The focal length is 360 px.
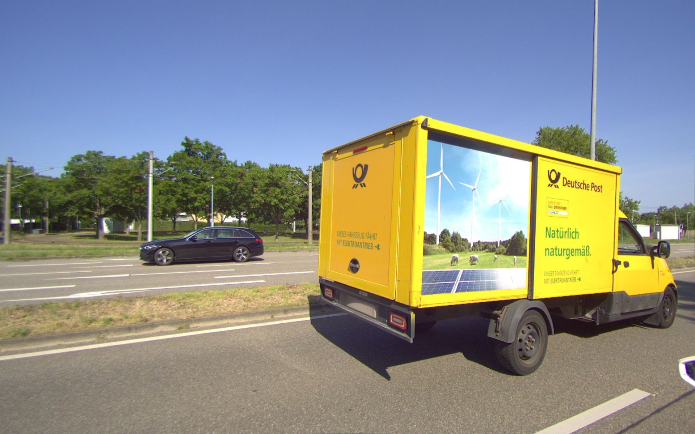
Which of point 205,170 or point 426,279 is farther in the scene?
point 205,170

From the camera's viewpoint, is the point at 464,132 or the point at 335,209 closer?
the point at 335,209

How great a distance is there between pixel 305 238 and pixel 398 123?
109 cm

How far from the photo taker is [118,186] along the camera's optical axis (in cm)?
3626

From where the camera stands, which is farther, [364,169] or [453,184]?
[453,184]

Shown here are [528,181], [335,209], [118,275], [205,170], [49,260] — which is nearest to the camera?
[335,209]

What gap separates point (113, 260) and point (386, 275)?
15386 mm

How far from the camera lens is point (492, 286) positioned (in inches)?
129

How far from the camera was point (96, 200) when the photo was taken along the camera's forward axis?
42.5 metres

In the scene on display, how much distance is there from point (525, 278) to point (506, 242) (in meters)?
0.45

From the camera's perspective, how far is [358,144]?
2.60 meters

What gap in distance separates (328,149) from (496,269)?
196cm

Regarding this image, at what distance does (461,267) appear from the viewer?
10.3 feet

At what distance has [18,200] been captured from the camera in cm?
5575

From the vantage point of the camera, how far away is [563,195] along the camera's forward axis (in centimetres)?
385

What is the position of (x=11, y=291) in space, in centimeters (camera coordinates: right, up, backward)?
(-688, -140, -723)

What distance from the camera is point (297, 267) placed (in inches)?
91.0

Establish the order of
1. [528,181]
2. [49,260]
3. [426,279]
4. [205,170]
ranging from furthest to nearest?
[205,170], [49,260], [528,181], [426,279]

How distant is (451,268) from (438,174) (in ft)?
2.60

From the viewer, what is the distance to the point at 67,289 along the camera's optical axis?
7.37 metres

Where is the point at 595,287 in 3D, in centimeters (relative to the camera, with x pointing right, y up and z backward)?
(299, -80, -433)

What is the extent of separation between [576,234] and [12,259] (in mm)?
19531

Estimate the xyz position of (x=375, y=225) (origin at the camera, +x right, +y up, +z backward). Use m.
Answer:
(0.19, -0.04, -2.68)
